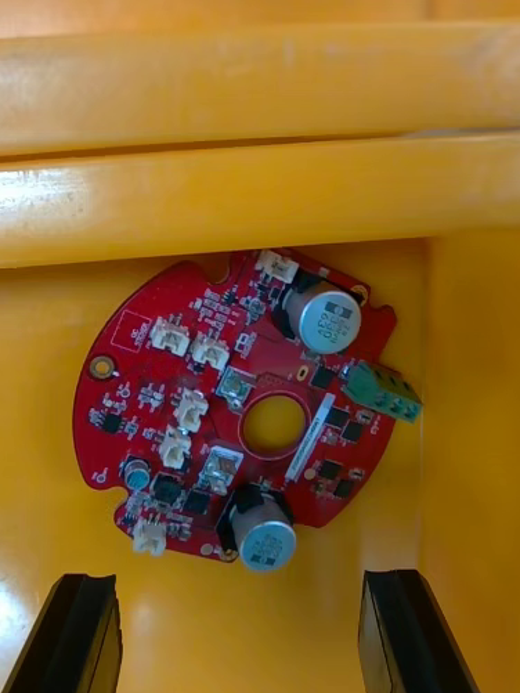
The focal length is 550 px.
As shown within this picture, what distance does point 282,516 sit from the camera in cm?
14.9

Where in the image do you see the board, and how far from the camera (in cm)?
[241,419], 14.9 cm

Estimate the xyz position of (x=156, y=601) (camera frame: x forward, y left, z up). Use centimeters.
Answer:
(17.1, 3.2, -8.0)

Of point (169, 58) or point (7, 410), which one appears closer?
point (169, 58)

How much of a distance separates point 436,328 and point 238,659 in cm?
12.6

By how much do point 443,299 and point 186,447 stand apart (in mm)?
79

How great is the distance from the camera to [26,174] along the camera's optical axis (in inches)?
2.97

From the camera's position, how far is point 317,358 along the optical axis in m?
0.15

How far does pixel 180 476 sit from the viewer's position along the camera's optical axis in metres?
0.15

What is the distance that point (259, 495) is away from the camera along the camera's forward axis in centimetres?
15.2

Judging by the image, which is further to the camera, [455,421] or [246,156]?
[455,421]

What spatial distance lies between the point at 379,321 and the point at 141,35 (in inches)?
3.93

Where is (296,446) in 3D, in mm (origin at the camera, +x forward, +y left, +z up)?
(158, -11, -29)

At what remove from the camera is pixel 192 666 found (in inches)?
7.07

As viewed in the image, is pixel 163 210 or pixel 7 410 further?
pixel 7 410

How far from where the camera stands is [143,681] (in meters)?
0.18

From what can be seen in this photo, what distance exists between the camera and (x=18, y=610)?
0.546ft

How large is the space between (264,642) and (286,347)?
103 mm
